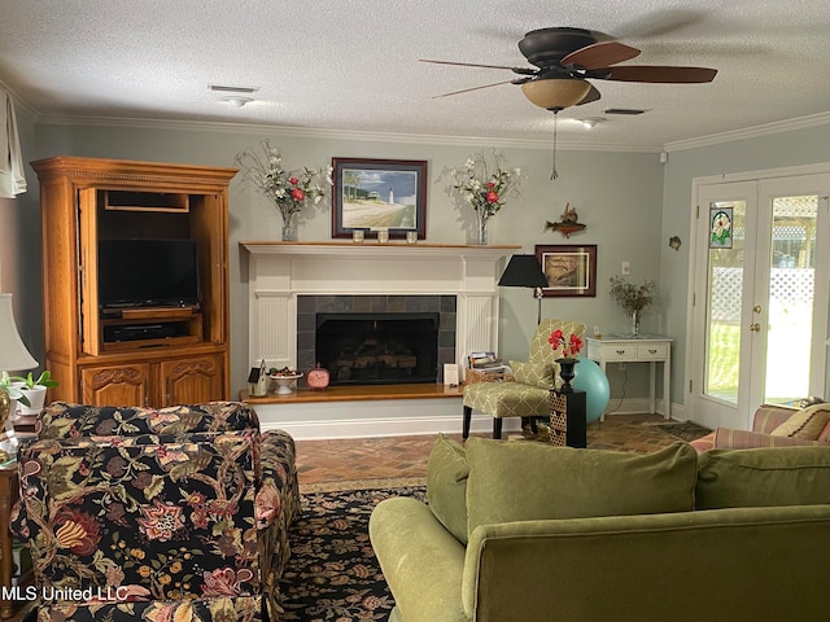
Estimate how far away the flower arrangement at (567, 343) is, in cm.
518.8
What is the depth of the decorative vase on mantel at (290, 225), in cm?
628.9
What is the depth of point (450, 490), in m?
2.396
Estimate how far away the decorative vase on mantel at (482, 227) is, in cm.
663.1
